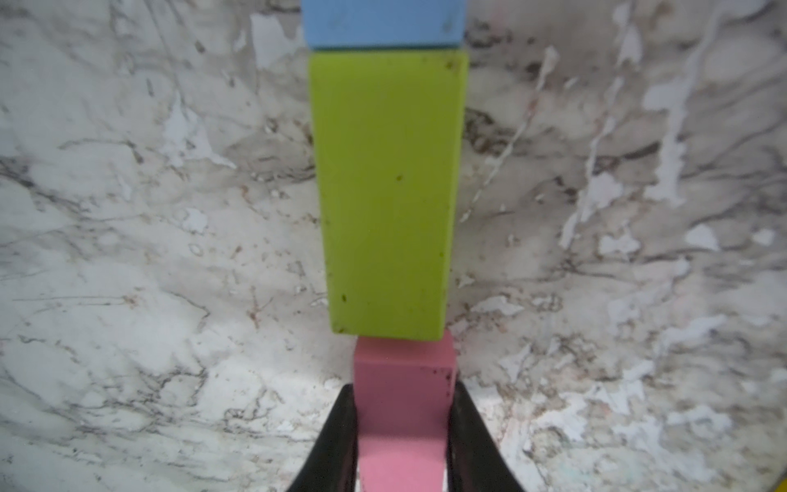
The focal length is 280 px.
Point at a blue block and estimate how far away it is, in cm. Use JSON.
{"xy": [383, 21], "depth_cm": 4.8}
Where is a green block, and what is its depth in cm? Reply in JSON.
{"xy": [385, 191], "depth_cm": 5.9}
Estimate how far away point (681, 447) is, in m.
0.10
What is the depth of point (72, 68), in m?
0.07
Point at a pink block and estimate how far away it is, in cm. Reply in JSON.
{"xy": [402, 379], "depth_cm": 7.8}
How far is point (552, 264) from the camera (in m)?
0.08
